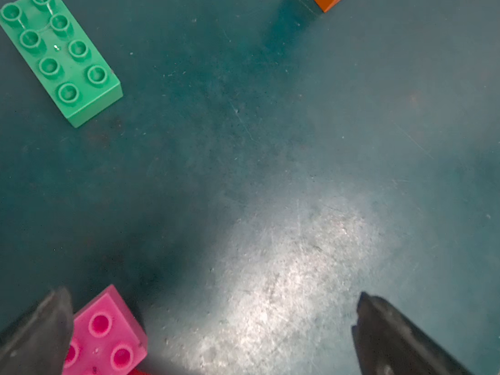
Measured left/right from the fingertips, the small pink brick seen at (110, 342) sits 45 millimetres to the left.
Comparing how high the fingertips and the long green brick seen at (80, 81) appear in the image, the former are lower.
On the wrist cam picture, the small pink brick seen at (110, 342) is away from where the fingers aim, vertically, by 44 millimetres down.
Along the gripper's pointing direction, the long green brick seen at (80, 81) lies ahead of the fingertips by 88 millimetres.
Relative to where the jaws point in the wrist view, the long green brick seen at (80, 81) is 44 millimetres up.
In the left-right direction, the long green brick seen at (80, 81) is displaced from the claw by 68 millimetres to the left.
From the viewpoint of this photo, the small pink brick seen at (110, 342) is 132 millimetres away.
